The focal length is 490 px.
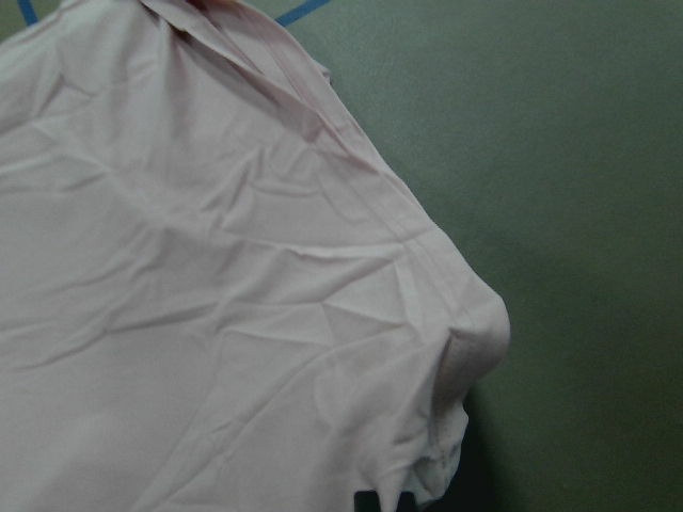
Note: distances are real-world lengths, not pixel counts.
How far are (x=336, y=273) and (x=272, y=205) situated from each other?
68 millimetres

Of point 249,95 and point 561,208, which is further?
point 249,95

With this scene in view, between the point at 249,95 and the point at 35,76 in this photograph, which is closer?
the point at 249,95

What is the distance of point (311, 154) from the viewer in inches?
12.37

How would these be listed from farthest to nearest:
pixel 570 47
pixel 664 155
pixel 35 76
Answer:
1. pixel 35 76
2. pixel 570 47
3. pixel 664 155

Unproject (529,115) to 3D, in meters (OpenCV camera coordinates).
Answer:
(0.122, -0.091, 0.323)

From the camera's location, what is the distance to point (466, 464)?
0.267m

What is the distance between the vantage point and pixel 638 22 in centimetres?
32.7

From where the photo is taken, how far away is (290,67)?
32.7 centimetres

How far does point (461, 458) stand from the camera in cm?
26.8

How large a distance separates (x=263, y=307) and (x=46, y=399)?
0.524ft

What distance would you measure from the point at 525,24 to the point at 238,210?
238 millimetres

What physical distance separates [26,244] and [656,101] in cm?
44.7

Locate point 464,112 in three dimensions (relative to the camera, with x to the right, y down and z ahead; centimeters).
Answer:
(8.2, -9.5, 33.1)

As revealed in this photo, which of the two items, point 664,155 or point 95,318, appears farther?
point 95,318

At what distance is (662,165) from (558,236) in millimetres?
76

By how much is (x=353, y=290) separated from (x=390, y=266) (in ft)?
0.092

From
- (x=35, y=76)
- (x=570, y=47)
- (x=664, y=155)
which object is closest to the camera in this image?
(x=664, y=155)

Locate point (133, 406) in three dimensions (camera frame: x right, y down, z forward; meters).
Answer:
(-0.135, 0.098, 0.318)

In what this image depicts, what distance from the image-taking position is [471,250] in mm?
302

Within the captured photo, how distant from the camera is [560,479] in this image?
259 millimetres

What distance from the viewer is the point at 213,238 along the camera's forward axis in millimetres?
338

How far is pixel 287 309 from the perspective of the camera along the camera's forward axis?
0.316 meters
